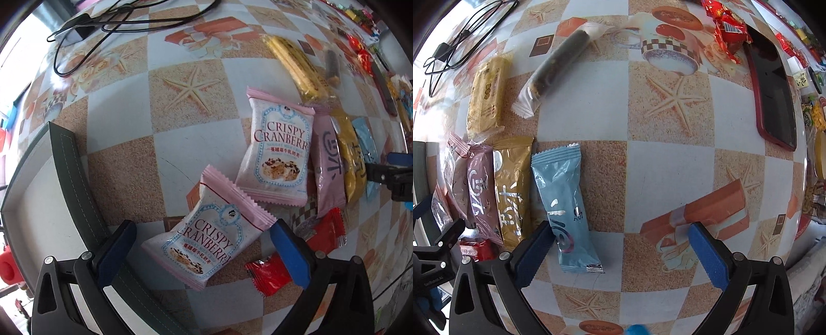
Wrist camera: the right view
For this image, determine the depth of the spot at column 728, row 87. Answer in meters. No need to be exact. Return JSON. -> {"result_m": 0.09}
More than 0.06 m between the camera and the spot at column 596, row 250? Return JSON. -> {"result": true}
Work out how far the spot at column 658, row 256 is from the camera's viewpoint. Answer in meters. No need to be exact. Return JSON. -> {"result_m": 0.11}
